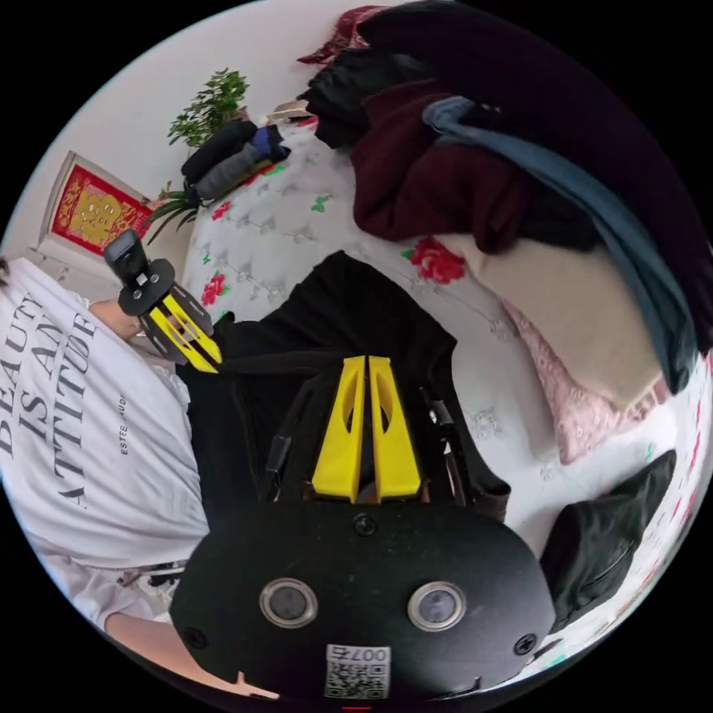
How do pixel (226, 466) and pixel (512, 395) compare, which is closer to the camera?
1: pixel (512, 395) 2: pixel (226, 466)

1

Quick sanity check: pixel (281, 250) more than 60 centimetres out from the camera?
1: No 2: Yes

1

What's the distance from my viewpoint to pixel (227, 285)?
1: 37.2 centimetres 2: 22.8 centimetres

1

So is pixel (481, 311) further from the camera than 50 centimetres, would you say?
1: Yes 2: No

2

Work out how far pixel (500, 403) is from the camera's viewpoint.
1: 14.5 centimetres 2: 21.2 centimetres

2

Give me the direct distance from pixel (481, 311) to pixel (281, 250).
1: 75.4 centimetres 2: 35.4 centimetres 3: 160.3 centimetres 4: 341.0 centimetres

2

